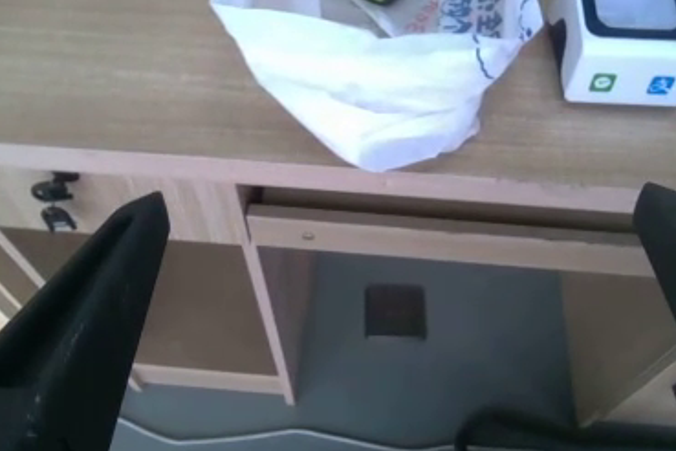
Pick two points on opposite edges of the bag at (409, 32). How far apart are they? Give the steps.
Real size ≈ 21.1 cm
Opposite edges: (228, 32), (535, 32)
Size in the image = 535 - 228 = 307 px
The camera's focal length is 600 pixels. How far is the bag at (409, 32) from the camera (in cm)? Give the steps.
Distance from the camera = focal length * real size / size in the image = 600 * 21.1 / 307 = 41.2 cm
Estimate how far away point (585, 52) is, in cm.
43.3
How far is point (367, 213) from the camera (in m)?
0.526
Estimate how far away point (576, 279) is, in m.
1.057
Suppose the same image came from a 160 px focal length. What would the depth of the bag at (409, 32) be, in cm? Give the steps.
Distance from the camera = focal length * real size / size in the image = 160 * 21.1 / 307 = 11.0 cm
